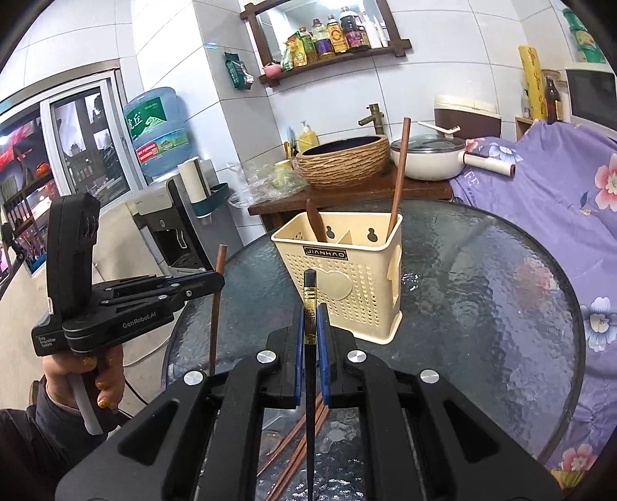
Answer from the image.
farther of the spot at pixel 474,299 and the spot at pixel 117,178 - the spot at pixel 117,178
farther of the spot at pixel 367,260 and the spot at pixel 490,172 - the spot at pixel 490,172
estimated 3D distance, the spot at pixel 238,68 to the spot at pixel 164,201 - 67.1 cm
